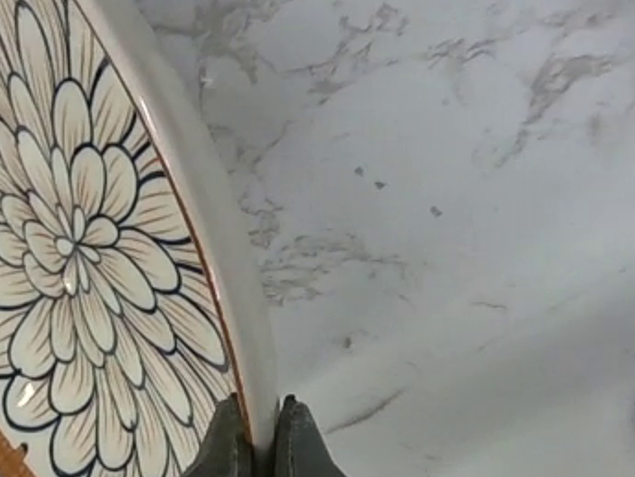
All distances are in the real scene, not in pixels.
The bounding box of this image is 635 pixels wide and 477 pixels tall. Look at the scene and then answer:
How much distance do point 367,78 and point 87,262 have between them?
128mm

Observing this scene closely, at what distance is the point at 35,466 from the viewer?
22.6 centimetres

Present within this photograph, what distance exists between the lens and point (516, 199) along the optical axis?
0.27 meters

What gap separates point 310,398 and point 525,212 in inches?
4.14

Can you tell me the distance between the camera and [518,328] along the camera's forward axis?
26.9 centimetres

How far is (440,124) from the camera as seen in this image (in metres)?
0.27

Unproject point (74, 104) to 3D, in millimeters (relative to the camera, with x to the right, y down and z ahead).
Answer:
(-57, -31, 171)

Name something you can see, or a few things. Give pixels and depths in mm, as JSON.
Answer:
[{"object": "flower-patterned plate", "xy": [43, 227], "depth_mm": 199}]

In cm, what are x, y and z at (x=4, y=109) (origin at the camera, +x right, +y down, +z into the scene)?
(-8.2, -3.4, 18.9)

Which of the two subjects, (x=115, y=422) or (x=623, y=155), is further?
(x=623, y=155)

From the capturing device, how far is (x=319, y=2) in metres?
0.27

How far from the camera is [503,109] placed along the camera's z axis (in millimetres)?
267

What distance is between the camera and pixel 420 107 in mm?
268

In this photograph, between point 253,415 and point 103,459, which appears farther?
point 103,459

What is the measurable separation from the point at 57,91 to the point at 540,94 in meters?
0.17

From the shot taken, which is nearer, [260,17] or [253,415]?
[253,415]

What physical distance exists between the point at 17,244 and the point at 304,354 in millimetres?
114

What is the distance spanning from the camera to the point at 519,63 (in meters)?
0.27
